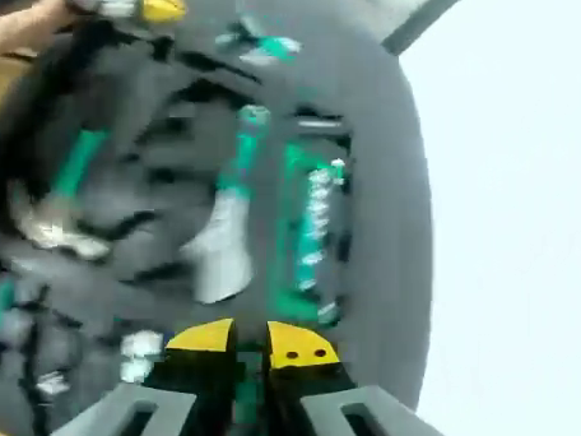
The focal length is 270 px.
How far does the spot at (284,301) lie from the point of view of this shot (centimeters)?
23.4 cm.
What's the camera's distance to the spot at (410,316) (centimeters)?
36.0 cm.
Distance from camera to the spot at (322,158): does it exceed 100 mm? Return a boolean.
True
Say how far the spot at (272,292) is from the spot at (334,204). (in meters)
0.122 m.
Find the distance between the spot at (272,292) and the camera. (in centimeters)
22.9 cm.
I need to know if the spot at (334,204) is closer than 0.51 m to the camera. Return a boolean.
True
